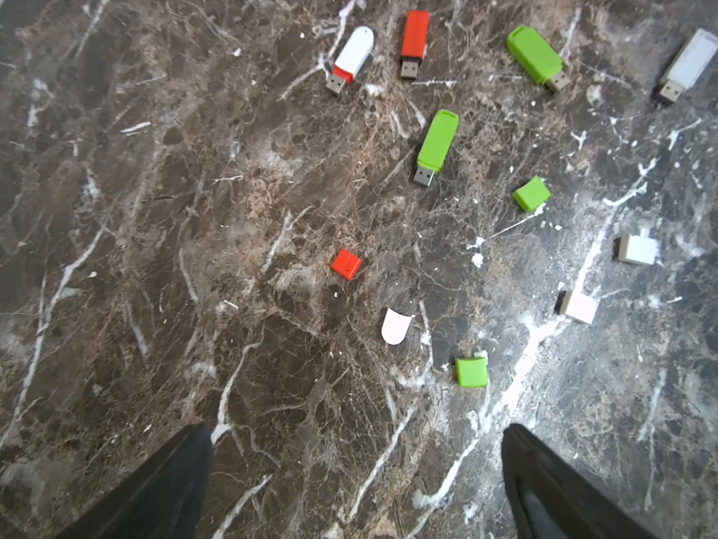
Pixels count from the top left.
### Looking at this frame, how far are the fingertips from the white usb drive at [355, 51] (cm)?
About 25.4 centimetres.

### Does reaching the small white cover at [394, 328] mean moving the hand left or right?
right

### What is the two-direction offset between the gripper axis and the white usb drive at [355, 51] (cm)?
To center the white usb drive at [355, 51] on the tool axis, the gripper moves 0.2 centimetres to the right and 12.4 centimetres up.

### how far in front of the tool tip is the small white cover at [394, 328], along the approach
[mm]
About 108 millimetres, forward only.

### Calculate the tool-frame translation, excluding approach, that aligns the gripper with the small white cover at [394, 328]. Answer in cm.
Move 2.9 centimetres to the right and 4.1 centimetres down.

